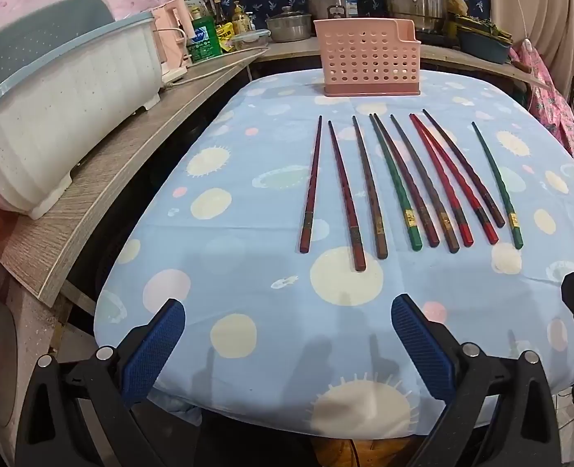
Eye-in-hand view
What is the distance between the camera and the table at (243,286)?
Approximately 19.3 centimetres.
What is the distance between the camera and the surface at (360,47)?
Approximately 32.4 centimetres.
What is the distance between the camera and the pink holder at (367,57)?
Approximately 33.7 centimetres.
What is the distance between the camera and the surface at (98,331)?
Approximately 18.1 centimetres.
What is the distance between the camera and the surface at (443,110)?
Approximately 32.2 centimetres.
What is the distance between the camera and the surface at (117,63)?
Approximately 25.4 centimetres.
